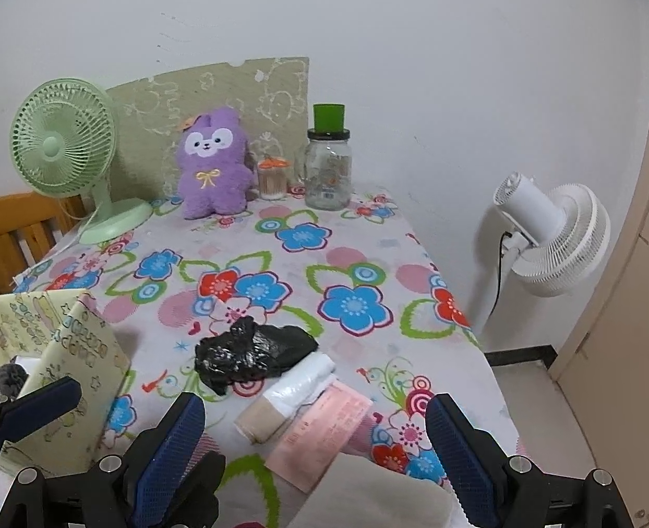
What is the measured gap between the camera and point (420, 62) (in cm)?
55.8

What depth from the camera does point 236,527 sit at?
0.502 ft

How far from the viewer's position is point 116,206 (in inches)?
23.13

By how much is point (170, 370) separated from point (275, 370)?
0.11 meters

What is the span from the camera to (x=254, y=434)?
0.683ft

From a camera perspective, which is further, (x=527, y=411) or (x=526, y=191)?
(x=527, y=411)

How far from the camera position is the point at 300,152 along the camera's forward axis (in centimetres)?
65.3

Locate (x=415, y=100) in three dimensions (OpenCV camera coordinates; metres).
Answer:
(0.191, -0.353, 0.604)

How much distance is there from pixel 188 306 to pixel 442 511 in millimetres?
326

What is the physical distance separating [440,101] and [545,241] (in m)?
0.37

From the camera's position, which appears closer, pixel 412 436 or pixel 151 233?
pixel 412 436

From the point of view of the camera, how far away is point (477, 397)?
247mm

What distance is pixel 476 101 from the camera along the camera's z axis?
0.60 m

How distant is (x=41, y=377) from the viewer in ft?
0.47

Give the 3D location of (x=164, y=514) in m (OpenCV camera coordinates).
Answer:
(-0.044, 0.067, 0.060)

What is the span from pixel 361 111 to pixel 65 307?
2.010ft
